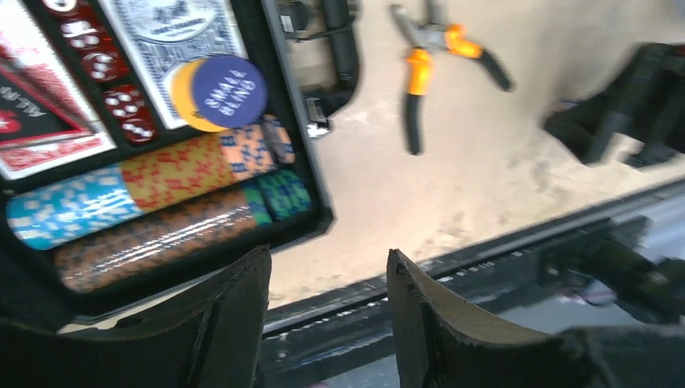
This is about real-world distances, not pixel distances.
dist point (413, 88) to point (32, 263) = 12.1 inches
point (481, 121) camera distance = 13.8 inches
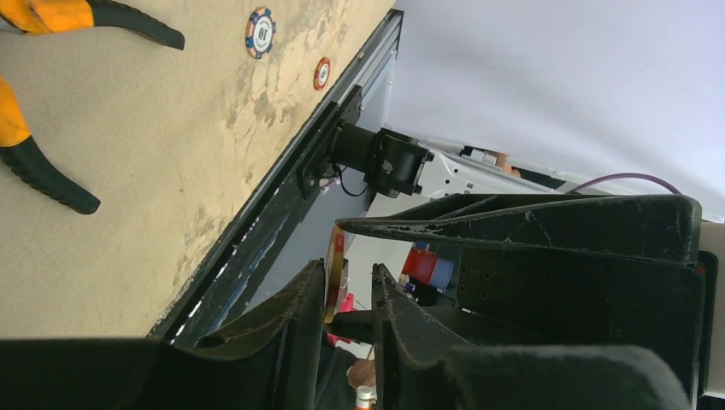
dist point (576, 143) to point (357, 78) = 18.7 inches
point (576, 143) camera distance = 29.3 inches
